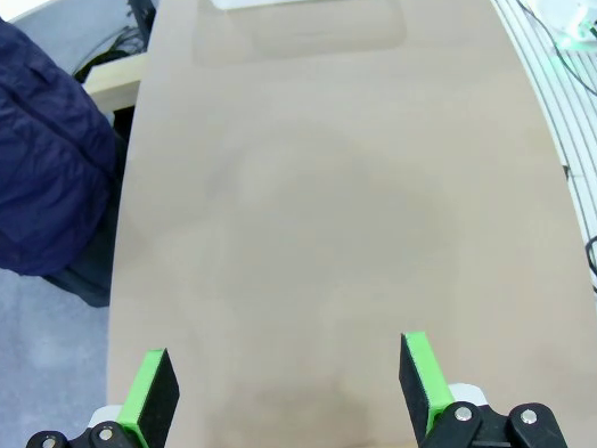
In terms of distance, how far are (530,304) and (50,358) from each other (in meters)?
1.703

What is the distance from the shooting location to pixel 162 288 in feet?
1.553

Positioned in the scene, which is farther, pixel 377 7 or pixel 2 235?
pixel 377 7

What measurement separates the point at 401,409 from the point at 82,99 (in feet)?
2.140

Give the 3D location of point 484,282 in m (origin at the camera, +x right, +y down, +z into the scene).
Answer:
(0.212, 0.065, 0.437)

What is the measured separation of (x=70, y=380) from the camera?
1.394 metres

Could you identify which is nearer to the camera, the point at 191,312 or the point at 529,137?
the point at 191,312

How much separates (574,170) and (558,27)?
36.0 centimetres

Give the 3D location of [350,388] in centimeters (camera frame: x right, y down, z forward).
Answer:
(5.6, 17.3, 41.2)

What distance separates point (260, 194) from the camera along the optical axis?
505mm

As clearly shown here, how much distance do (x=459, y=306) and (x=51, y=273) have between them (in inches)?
24.97

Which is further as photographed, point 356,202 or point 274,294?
point 356,202

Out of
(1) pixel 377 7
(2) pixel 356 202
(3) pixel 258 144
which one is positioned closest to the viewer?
(2) pixel 356 202

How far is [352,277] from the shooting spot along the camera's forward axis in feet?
1.496

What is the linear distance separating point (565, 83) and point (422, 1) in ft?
1.150

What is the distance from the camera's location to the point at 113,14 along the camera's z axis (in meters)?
2.047

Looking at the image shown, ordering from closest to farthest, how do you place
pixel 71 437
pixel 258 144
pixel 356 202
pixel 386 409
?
1. pixel 386 409
2. pixel 356 202
3. pixel 258 144
4. pixel 71 437

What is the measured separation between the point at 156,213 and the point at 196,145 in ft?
0.353

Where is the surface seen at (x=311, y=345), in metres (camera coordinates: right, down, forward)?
(0.015, 0.131, 0.433)

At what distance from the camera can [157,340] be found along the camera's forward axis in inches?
17.76

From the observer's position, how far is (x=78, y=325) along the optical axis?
58.19 inches

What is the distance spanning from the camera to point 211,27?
2.059 ft

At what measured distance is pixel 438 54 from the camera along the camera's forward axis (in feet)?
1.841
